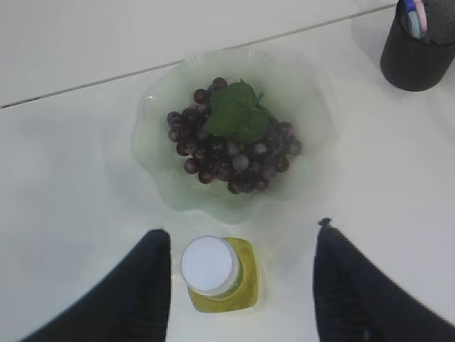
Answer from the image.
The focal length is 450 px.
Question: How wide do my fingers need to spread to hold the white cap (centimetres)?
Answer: About 4.1 cm.

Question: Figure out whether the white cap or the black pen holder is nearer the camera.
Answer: The white cap.

